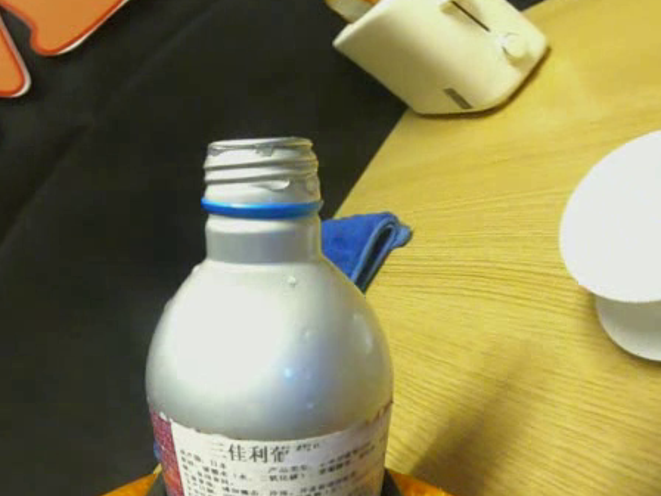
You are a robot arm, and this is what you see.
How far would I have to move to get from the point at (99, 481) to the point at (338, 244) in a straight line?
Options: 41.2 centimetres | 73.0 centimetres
41.2 centimetres
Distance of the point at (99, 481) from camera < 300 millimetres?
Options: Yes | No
No
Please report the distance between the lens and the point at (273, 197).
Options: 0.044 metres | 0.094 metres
0.094 metres
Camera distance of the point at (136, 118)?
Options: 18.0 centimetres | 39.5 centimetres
39.5 centimetres
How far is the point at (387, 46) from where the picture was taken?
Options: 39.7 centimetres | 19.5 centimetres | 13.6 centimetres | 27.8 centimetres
39.7 centimetres
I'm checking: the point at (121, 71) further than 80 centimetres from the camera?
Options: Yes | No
No
